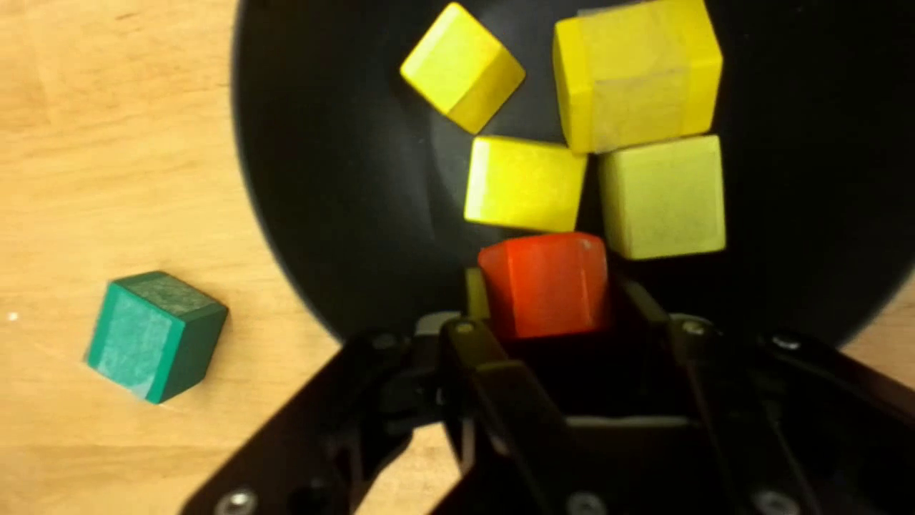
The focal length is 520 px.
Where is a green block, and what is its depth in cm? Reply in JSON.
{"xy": [151, 336], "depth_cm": 20.8}
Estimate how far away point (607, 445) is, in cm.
8.9
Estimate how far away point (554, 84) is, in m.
0.186
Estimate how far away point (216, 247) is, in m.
0.227
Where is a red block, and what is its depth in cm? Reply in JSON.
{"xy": [550, 284], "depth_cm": 14.9}
